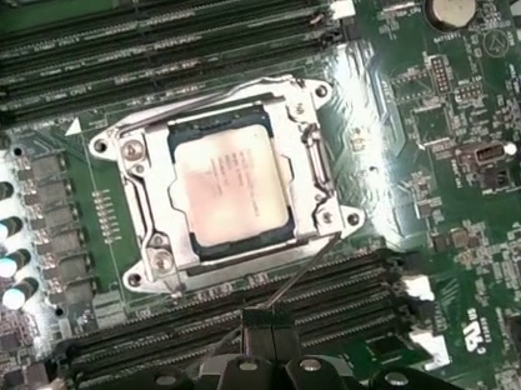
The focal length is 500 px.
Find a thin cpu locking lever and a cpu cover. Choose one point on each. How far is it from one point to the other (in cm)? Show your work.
Thin cpu locking lever: at (307, 270), depth ≈ 20.7 cm
Cpu cover: at (307, 158), depth ≈ 20.5 cm
Offset across the image ≈ 4.7 cm
Depth offset = 20.7 − 20.5 = 0.2 cm
Straight-line distance = √(offset across the image² + depth offset²) = √(4.7² + 0.2²) = 4.7 cm
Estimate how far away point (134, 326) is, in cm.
19.7
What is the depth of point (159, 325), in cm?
19.9
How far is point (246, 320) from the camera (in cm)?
14.2
